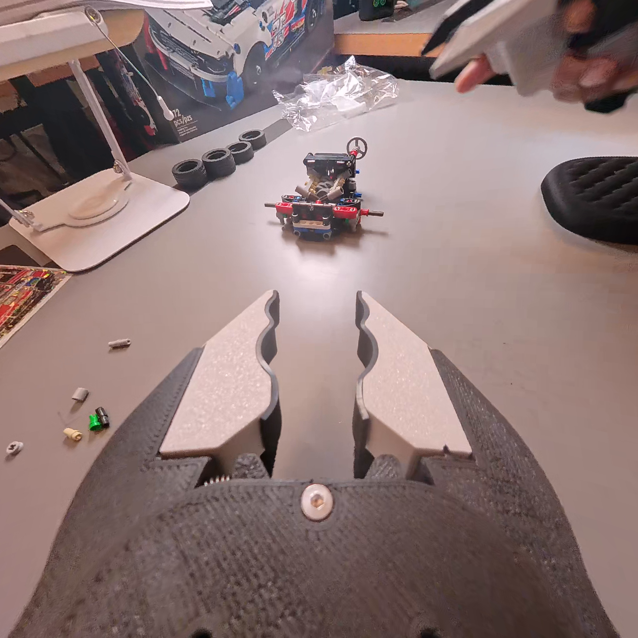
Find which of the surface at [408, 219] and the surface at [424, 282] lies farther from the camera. surface at [408, 219]
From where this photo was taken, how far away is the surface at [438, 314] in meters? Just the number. 0.216
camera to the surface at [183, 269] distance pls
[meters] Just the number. 0.279
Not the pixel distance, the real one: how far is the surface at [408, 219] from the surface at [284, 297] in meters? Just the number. 0.162
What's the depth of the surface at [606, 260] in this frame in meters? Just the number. 0.229
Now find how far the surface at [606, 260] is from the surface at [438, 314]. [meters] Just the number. 0.157
